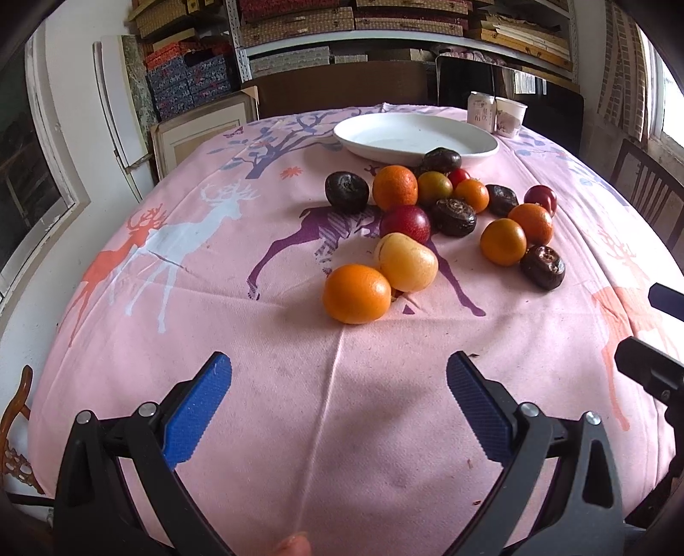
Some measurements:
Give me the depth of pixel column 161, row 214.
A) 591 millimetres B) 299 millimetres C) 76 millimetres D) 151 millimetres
B
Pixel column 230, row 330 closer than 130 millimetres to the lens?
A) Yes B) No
B
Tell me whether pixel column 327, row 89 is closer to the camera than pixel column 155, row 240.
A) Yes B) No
B
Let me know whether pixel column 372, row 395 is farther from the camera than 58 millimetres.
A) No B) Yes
B
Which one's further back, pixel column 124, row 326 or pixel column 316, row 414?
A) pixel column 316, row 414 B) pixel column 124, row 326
B
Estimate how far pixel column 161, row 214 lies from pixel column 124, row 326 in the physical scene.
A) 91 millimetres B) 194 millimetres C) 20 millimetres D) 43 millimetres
B
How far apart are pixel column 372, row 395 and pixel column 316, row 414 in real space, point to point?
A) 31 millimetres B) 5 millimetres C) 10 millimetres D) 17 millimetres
A
